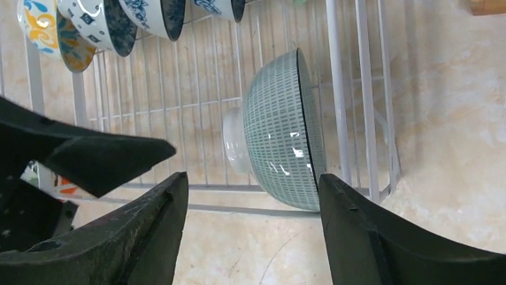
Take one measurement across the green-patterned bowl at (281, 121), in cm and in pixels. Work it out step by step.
Physical size: about 9.4 cm
Opposite edges: (271, 62), (295, 206)
Apparent size = sqrt((295 - 271)^2 + (206 - 62)^2) = 146 px
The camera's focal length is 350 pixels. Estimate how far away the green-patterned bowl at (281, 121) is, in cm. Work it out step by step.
Distance = focal length * physical size / apparent size = 350 * 9.4 / 146 = 22.5 cm
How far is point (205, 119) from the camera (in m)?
0.411
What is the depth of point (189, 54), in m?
0.417
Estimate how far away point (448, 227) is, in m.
0.280
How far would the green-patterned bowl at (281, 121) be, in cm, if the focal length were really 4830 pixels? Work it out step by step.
Distance = focal length * physical size / apparent size = 4830 * 9.4 / 146 = 311.0 cm
